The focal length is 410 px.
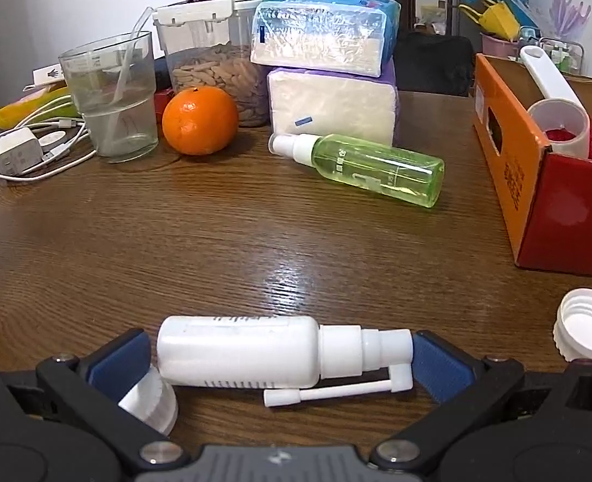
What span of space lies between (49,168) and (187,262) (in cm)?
23.6

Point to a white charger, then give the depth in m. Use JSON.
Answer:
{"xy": [14, 151], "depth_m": 0.325}

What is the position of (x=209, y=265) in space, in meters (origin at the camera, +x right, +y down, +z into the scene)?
(-0.047, 0.013, 0.218)

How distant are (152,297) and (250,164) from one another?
0.481 feet

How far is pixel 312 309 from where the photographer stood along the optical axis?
0.621 ft

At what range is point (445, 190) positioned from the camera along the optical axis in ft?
0.87

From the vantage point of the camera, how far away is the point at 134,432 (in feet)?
0.21

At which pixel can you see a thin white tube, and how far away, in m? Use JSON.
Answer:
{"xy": [327, 394], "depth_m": 0.139}

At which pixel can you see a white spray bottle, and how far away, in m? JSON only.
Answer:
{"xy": [251, 352], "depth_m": 0.133}

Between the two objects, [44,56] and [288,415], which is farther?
[44,56]

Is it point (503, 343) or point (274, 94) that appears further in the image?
point (274, 94)

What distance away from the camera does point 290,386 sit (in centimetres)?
13.6

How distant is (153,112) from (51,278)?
0.610 ft

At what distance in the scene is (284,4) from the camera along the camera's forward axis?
26.1 cm

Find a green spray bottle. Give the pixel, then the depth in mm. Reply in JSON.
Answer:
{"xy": [370, 169], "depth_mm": 254}

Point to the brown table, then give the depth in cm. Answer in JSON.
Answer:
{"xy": [228, 246], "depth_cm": 23.1}

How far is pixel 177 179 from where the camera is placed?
0.30 m

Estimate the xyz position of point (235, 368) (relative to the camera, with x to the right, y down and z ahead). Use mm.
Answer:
(-20, 43, 132)

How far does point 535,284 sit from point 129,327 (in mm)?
211

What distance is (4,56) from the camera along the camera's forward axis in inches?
107.95

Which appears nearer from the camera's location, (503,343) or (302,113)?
(503,343)

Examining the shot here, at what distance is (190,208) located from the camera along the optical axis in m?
0.27

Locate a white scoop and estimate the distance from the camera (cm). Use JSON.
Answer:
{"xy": [555, 104], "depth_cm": 21.4}
